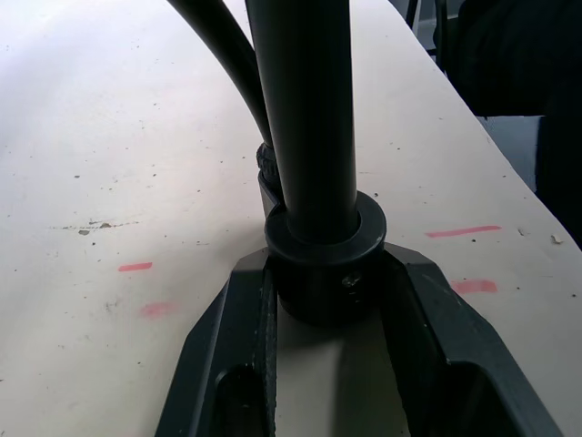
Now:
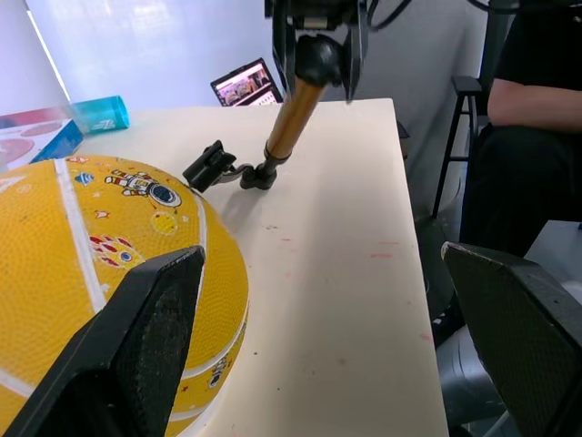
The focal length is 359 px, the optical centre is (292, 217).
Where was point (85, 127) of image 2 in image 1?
out of view
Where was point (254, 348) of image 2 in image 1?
out of view
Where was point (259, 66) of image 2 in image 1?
out of view
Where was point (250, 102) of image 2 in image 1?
out of view
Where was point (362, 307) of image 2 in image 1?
out of view
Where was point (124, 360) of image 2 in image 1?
on the gripper
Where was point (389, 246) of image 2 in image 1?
[454, 235]
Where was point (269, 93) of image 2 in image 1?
out of view
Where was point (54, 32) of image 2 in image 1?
out of view
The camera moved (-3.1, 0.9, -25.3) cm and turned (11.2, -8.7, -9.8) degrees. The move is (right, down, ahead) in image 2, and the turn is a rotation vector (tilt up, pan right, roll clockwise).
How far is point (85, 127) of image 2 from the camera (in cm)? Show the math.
Same point in image 1: out of view, so can't triangulate
Depth ≈ 70.2 cm
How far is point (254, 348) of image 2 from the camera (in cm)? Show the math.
Same point in image 1: out of view, so can't triangulate
Depth ≈ 27.1 cm
